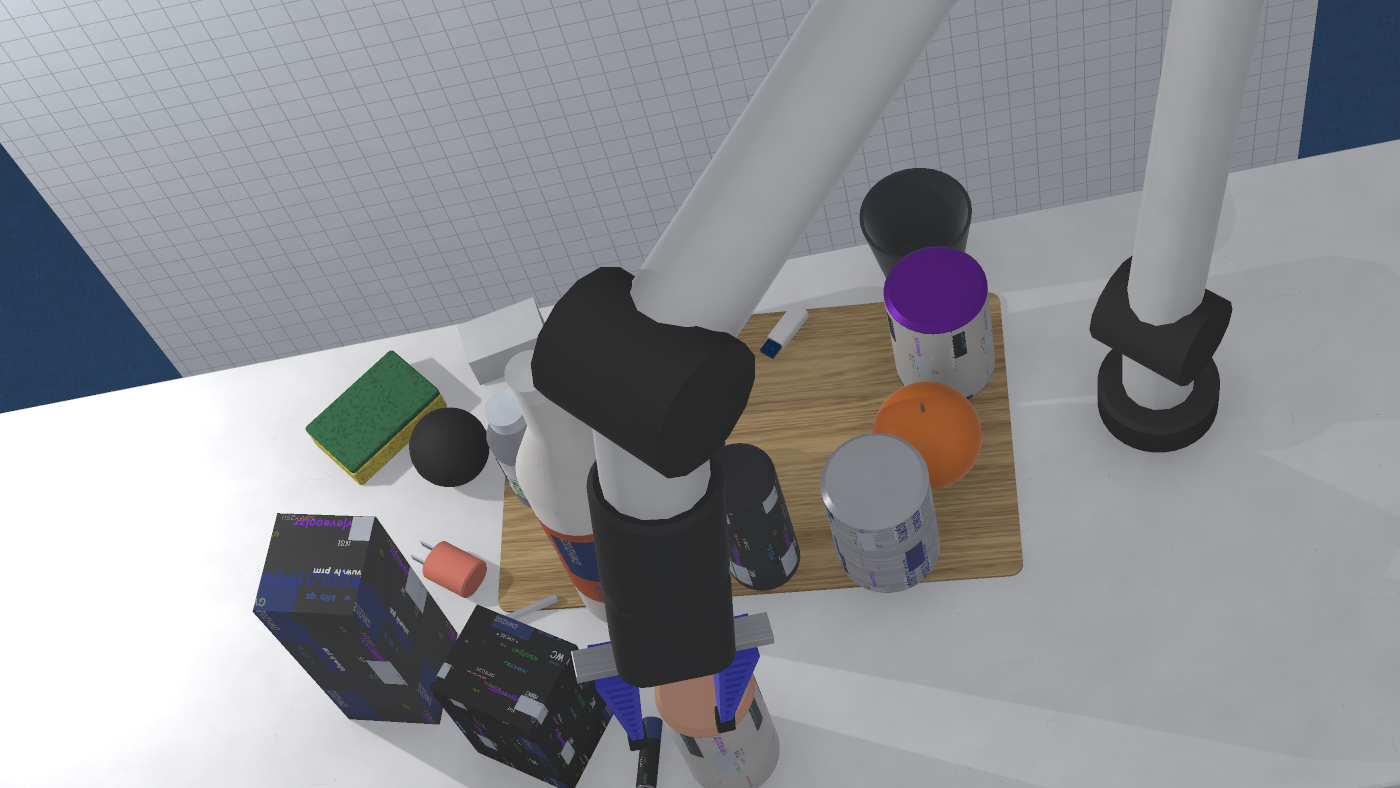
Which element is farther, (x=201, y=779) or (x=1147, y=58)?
(x=1147, y=58)

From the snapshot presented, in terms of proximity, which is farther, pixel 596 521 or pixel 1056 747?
pixel 1056 747

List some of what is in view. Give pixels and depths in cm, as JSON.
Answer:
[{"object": "box", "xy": [521, 698], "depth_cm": 131.7}, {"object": "ball", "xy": [449, 447], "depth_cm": 150.3}]

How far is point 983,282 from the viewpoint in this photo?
4.682 ft

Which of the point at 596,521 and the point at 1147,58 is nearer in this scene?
the point at 596,521

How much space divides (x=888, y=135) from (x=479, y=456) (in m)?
0.682

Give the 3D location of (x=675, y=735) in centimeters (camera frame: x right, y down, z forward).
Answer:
(-1.6, 22.1, 130.5)

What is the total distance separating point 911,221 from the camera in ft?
5.134

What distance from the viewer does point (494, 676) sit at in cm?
132.8

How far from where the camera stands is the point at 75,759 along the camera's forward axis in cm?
149.0

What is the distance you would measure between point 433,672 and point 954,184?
52.7cm

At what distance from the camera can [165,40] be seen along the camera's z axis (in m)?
1.781

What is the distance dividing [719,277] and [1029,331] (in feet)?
2.391

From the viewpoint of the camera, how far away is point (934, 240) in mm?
1578

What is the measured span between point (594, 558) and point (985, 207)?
912 mm

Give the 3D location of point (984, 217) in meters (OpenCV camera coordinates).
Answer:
(0.304, -0.189, 2.152)

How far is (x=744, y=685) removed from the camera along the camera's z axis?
103.4cm

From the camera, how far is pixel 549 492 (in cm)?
129.8
